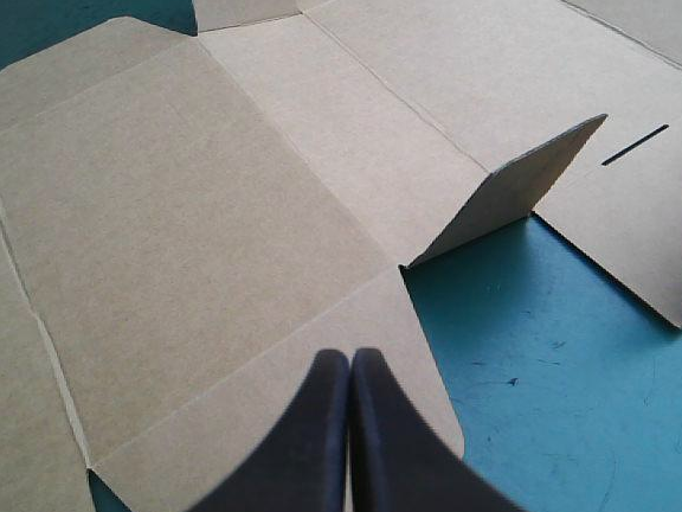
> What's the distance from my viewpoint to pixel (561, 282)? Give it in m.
0.329 m
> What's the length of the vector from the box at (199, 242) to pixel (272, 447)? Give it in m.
0.280 m
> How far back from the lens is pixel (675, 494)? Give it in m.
0.262 m
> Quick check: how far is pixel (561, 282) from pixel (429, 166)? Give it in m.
0.113 m
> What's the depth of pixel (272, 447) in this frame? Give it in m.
0.083 m
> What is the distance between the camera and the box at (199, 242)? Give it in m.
0.351 m
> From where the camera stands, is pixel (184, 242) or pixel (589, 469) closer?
pixel (589, 469)
